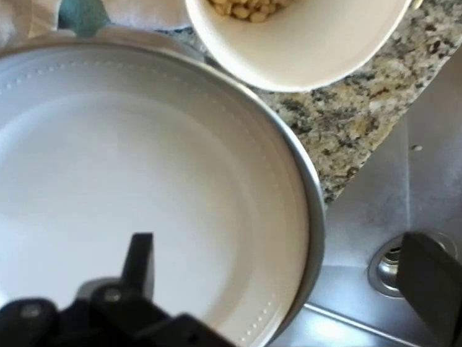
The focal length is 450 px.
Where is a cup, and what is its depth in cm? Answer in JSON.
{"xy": [316, 43], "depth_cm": 20.4}
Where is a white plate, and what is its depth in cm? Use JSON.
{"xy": [100, 178], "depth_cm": 20.3}
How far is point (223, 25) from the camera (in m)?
0.221
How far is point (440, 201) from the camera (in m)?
0.546
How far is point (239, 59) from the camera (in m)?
0.187
